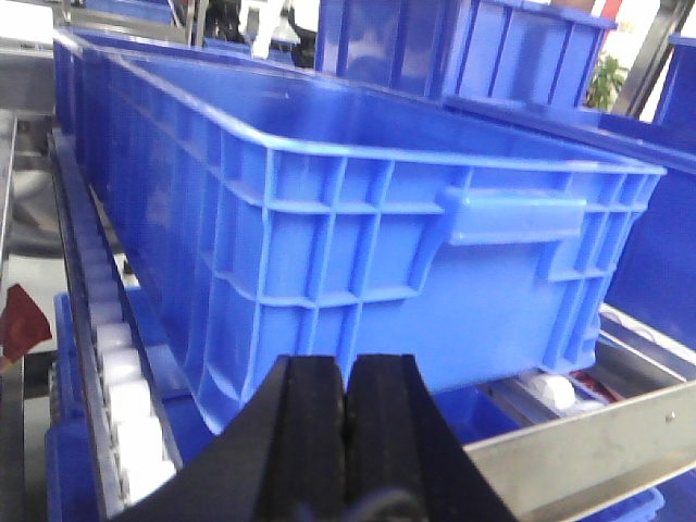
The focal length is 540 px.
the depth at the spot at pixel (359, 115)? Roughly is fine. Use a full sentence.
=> Relative to the camera, the spot at pixel (359, 115) sits at a depth of 69 centimeters.
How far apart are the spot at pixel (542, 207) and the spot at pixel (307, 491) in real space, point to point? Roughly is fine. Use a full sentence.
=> The real-world distance between the spot at pixel (542, 207) and the spot at pixel (307, 491) is approximately 27 centimeters.
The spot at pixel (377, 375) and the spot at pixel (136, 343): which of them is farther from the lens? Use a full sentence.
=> Comparing how far the spot at pixel (377, 375) and the spot at pixel (136, 343) are from the camera, the farther is the spot at pixel (136, 343).
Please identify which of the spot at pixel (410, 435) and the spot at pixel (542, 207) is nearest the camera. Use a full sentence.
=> Comparing the spot at pixel (410, 435) with the spot at pixel (542, 207), the nearer to the camera is the spot at pixel (410, 435).
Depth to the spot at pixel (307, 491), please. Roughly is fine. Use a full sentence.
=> From where the picture was taken, the spot at pixel (307, 491) is about 7 centimeters away.
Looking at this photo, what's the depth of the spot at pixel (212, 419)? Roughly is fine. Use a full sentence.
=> Relative to the camera, the spot at pixel (212, 419) sits at a depth of 30 centimeters.
